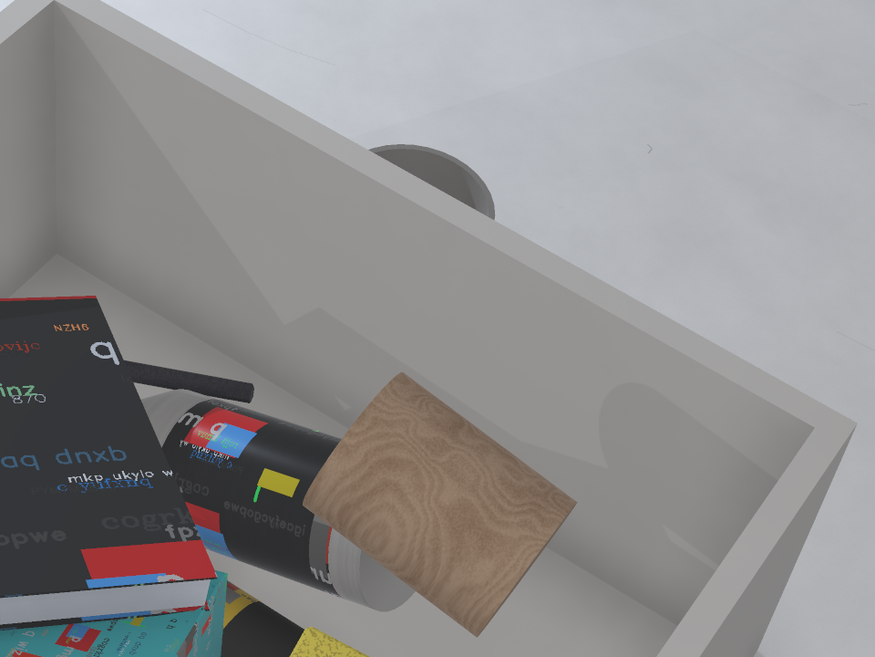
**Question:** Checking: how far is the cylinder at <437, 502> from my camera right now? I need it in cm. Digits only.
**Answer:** 81.9

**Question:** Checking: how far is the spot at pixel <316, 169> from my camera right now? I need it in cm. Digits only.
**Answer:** 95.0

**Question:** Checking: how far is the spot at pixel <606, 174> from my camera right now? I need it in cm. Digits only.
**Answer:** 119.0

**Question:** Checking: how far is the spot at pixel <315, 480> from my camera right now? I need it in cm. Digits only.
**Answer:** 83.0

